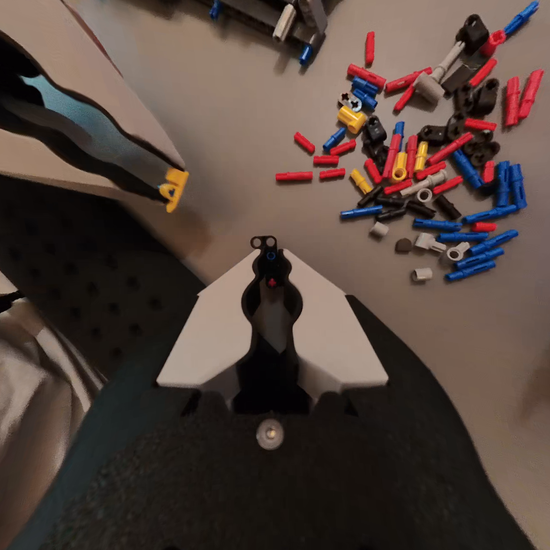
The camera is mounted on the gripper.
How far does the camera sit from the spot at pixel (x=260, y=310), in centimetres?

~16.0 cm

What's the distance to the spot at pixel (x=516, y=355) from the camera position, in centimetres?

~13.4 cm

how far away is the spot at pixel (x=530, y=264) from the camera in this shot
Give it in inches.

~5.1 in

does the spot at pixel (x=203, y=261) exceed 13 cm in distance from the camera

yes

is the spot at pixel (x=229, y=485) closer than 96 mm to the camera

yes

